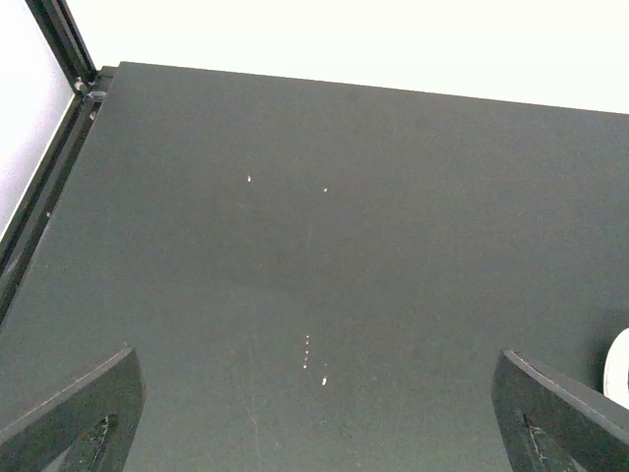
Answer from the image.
How far off is point (310, 371) from whoever took this picture? [centimeters] Return JSON.
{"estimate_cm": 33.6}
i need the depth for point (479, 323)
[centimeters] Return JSON.
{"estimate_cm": 37.3}
Is point (479, 428) nearer to the camera than point (547, 39), or the other way round? Return JSON.
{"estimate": "point (479, 428)"}
Determine the distance from point (547, 39) to point (310, 371). [centimeters] Return JSON.
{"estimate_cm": 48.8}
